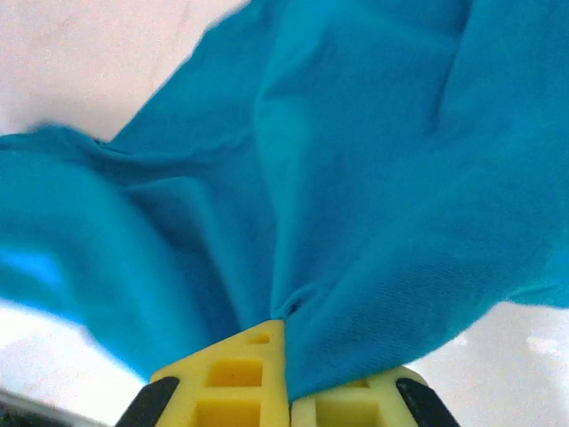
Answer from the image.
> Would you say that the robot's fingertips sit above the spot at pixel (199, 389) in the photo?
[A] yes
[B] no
[A]
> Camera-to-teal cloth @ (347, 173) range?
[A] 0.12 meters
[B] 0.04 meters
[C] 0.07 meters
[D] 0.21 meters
[D]
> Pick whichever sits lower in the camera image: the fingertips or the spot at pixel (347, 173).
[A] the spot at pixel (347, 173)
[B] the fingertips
[B]
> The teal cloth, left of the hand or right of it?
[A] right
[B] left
[A]
